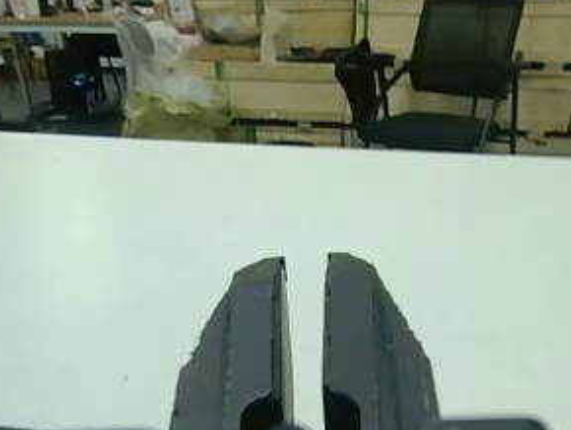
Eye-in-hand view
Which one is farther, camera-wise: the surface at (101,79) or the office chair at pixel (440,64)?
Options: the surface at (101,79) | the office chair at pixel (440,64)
the surface at (101,79)
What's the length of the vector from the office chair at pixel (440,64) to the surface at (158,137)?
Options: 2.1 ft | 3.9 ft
3.9 ft
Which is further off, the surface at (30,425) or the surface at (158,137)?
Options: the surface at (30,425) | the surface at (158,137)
the surface at (158,137)
